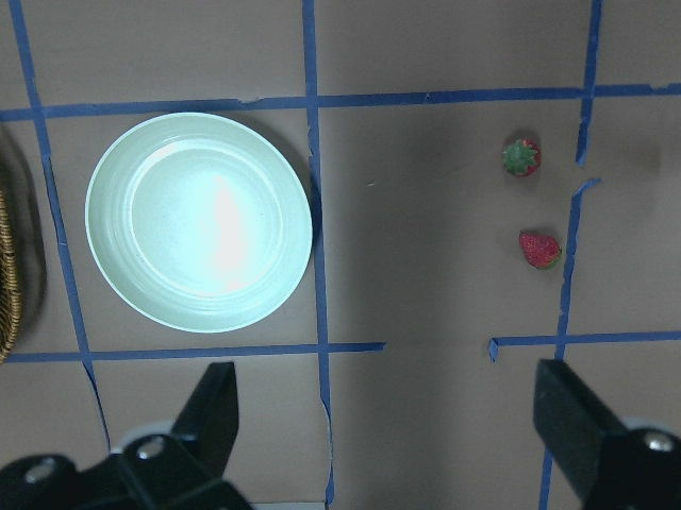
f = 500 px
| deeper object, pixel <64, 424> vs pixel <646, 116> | pixel <64, 424> |
